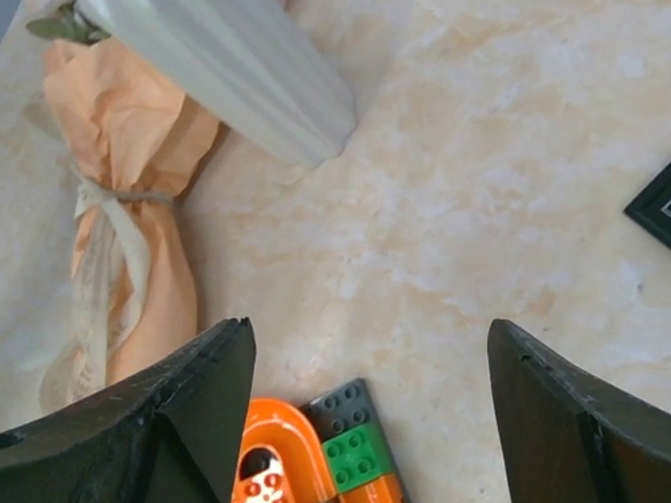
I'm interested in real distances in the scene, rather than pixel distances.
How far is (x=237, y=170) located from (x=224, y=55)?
16.9 centimetres

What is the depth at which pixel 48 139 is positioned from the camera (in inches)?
24.06

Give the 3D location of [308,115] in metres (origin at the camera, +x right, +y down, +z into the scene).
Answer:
(-0.018, -0.093, 0.397)

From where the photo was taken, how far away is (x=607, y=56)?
37.2cm

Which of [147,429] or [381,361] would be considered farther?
[381,361]

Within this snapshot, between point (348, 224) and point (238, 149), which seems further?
point (238, 149)

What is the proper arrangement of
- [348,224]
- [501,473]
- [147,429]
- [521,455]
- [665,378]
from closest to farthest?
1. [147,429]
2. [521,455]
3. [665,378]
4. [501,473]
5. [348,224]

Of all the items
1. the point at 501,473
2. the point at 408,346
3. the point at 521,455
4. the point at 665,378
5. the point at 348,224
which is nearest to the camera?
the point at 521,455

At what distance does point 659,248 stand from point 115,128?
1.260ft

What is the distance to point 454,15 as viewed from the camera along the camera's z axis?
1.420ft

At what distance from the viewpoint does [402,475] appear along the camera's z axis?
363mm

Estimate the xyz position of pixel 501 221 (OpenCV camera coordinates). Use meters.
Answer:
(0.111, -0.020, 0.376)

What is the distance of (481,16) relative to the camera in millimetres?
422

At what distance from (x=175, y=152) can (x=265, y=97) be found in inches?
4.74

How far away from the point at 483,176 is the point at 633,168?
95 mm

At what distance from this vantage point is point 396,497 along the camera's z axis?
0.340 meters

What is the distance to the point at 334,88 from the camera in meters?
0.416

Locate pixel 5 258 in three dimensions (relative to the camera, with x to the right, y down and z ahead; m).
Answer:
(-0.323, 0.007, 0.590)

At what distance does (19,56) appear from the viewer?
67.4cm

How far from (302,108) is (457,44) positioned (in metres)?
0.132

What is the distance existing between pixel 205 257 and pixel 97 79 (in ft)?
0.509

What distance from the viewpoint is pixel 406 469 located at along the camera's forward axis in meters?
0.363

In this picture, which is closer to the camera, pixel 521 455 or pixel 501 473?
pixel 521 455
